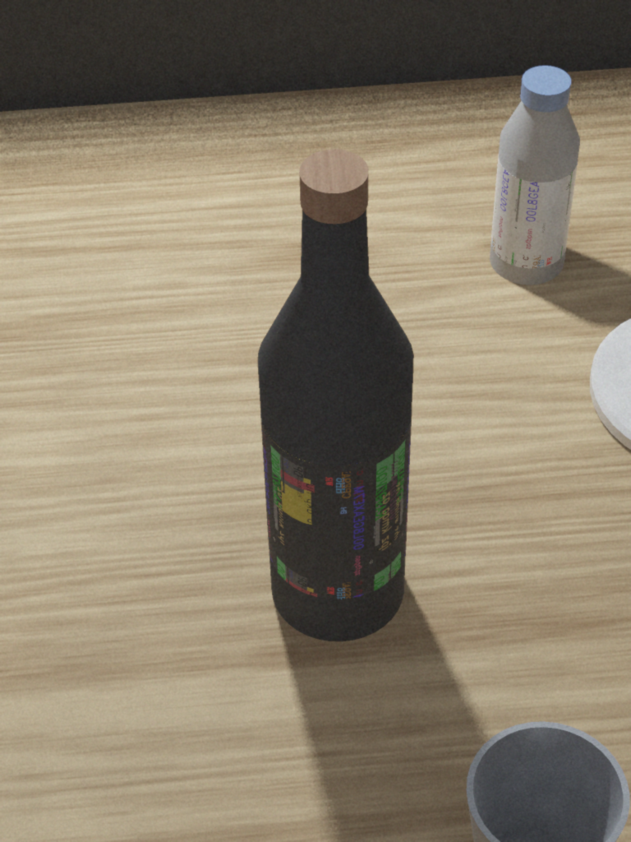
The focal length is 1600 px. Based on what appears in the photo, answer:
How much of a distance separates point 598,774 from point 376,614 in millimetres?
173

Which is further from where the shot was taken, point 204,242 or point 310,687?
point 204,242

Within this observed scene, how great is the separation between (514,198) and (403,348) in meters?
0.302

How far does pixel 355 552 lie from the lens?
0.828 m

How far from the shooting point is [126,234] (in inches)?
44.07

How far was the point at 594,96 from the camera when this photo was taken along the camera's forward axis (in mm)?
1218

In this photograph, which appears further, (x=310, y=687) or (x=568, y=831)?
(x=310, y=687)

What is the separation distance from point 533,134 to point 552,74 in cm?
3.8

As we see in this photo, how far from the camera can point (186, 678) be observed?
87.2 cm

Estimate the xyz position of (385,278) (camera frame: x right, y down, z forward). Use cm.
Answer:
(4.8, -9.7, 108.5)

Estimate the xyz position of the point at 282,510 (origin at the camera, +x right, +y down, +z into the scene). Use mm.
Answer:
(-17, 46, 821)

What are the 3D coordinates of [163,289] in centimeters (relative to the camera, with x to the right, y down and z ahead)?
(-10.3, -8.9, 108.1)

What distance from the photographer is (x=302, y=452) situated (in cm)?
77.4

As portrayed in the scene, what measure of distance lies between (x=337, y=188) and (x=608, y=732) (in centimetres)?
34.3

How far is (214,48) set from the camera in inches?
46.96

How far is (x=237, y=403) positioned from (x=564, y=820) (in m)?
0.349

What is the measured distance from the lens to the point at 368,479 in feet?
2.587

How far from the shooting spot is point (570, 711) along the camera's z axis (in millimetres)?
854

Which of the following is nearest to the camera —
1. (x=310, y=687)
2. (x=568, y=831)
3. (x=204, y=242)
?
(x=568, y=831)

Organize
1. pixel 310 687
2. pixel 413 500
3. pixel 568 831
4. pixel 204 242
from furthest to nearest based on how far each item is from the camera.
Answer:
pixel 204 242 → pixel 413 500 → pixel 310 687 → pixel 568 831

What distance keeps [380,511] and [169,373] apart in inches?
10.28

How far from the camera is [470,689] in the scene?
865 millimetres

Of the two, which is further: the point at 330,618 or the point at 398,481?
the point at 330,618
